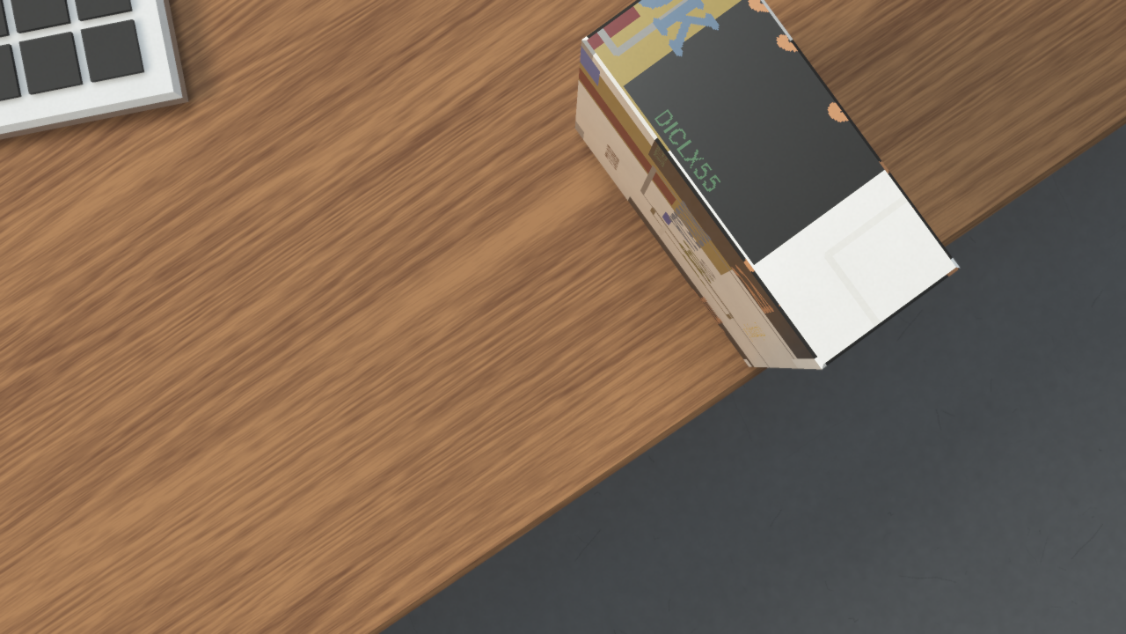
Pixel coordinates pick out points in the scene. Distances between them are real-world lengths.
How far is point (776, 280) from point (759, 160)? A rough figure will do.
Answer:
1 in
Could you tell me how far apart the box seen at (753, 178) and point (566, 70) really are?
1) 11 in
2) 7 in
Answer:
2) 7 in
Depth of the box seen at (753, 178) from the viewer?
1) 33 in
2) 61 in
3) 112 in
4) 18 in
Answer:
4) 18 in
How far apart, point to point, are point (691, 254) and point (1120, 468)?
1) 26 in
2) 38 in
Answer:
2) 38 in
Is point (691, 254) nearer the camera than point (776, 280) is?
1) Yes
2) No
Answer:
2) No
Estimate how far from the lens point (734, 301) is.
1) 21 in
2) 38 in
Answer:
1) 21 in
